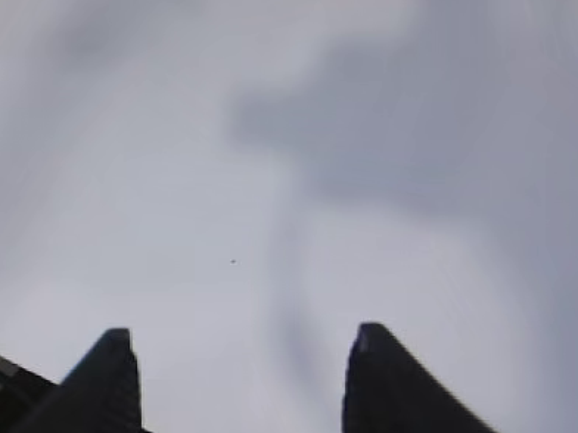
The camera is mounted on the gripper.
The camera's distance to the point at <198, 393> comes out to 12.0 inches.
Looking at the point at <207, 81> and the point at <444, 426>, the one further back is the point at <207, 81>.
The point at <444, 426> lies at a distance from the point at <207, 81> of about 9.3 inches.
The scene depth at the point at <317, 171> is 11.7 inches.
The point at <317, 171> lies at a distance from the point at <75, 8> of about 5.1 inches.
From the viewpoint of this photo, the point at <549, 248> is 11.2 inches away.
